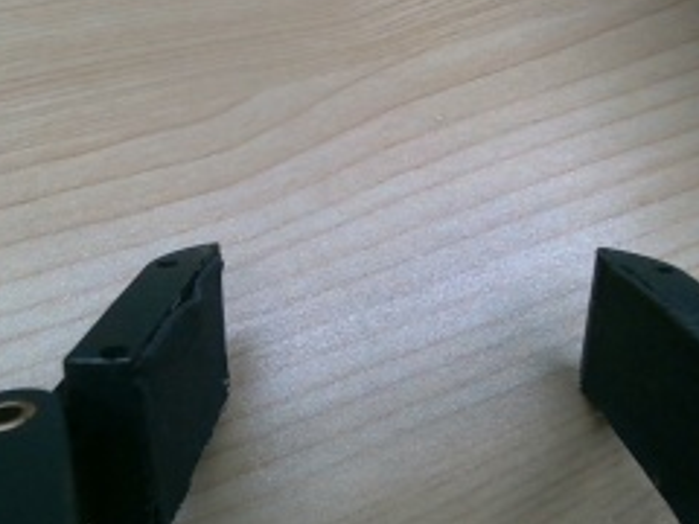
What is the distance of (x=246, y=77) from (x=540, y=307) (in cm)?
8.1

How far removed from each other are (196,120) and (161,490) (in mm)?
86

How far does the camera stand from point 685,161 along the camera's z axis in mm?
130

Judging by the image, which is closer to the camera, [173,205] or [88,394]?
[88,394]

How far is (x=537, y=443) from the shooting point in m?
0.10

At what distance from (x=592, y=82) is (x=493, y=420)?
0.268 feet

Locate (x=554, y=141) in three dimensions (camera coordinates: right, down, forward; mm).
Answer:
(43, -25, 133)

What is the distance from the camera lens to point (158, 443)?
0.07 meters

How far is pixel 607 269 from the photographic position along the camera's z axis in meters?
0.09

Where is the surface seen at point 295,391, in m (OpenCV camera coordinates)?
(-0.009, 0.022, 0.106)

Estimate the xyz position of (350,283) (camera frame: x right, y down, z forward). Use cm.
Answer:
(0.0, 0.4, 11.6)

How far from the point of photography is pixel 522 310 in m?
0.11

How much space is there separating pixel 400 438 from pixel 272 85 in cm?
8.1

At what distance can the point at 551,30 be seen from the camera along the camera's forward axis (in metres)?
0.15

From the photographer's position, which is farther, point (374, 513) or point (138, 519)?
point (374, 513)

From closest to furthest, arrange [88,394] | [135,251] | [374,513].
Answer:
[88,394] → [374,513] → [135,251]

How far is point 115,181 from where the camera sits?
12.7 centimetres

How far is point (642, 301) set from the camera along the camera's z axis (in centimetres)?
7.8

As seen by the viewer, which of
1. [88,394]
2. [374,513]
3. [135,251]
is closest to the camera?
[88,394]

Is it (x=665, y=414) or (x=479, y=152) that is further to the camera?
(x=479, y=152)

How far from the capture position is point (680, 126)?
0.443 feet

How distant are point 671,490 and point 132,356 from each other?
0.207 feet

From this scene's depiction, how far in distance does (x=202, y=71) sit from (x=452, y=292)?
0.08m
